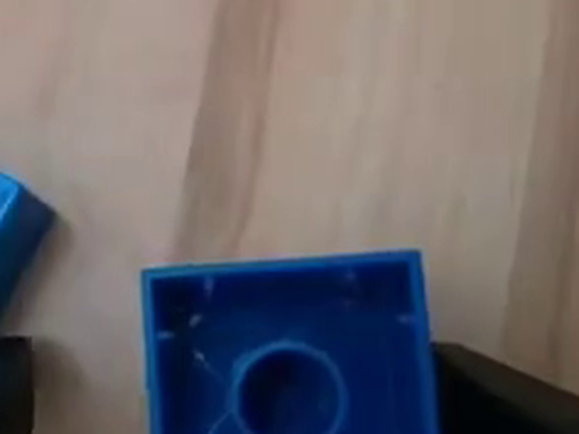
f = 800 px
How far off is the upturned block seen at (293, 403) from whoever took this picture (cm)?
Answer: 8.8
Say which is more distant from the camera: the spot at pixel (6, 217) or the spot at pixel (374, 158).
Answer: spot at pixel (374, 158)
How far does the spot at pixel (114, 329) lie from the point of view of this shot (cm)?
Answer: 10.8
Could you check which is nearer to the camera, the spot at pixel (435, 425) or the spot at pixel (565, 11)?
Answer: spot at pixel (435, 425)
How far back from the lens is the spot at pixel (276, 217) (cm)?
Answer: 11.2
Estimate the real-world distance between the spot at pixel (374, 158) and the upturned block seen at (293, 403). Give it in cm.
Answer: 4.0
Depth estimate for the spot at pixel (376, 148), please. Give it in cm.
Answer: 11.4
